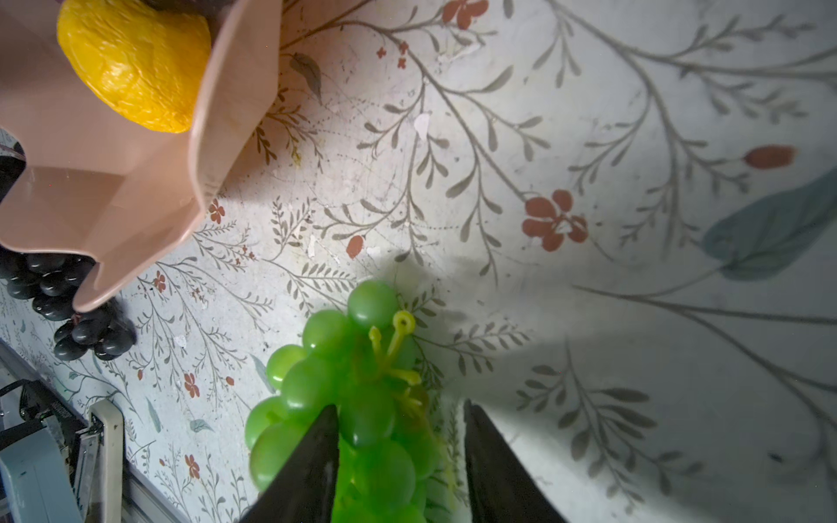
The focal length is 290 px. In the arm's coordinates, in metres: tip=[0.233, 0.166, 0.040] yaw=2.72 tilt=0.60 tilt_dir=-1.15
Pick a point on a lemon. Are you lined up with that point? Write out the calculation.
Lemon: at (136, 67)
Going straight down, the gripper lands at: (433, 379)
Error right in the image ≈ -0.110 m
Error up in the image ≈ 0.119 m
Image right, in the arm's axes = (cos(yaw), sin(yaw)) = (cos(2.72), sin(2.72)) = (-0.912, 0.409)
Image up, in the arm's axes = (-sin(yaw), cos(yaw)) = (-0.409, -0.912)
Move = error right · image right + error up · image up = -0.110 · (-0.912, 0.409) + 0.119 · (-0.409, -0.912) = (0.052, -0.154) m
Target = tip + move = (0.233, 0.166) + (0.052, -0.154) = (0.285, 0.012) m
Distance to move = √(0.052² + (-0.154)²) = 0.163 m
Lined up (within 0.02 m)? 0.163 ≥ 0.02, so no
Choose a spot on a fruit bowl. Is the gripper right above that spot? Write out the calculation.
Fruit bowl: at (136, 194)
Going straight down, the gripper lands at: (433, 379)
Error right in the image ≈ -0.158 m
Error up in the image ≈ 0.075 m
Image right, in the arm's axes = (cos(yaw), sin(yaw)) = (cos(2.72), sin(2.72)) = (-0.912, 0.409)
Image up, in the arm's axes = (-sin(yaw), cos(yaw)) = (-0.409, -0.912)
Move = error right · image right + error up · image up = -0.158 · (-0.912, 0.409) + 0.075 · (-0.409, -0.912) = (0.113, -0.133) m
Target = tip + move = (0.233, 0.166) + (0.113, -0.133) = (0.346, 0.033) m
Distance to move = √(0.113² + (-0.133)²) = 0.175 m
Lined up (within 0.02 m)? 0.175 ≥ 0.02, so no
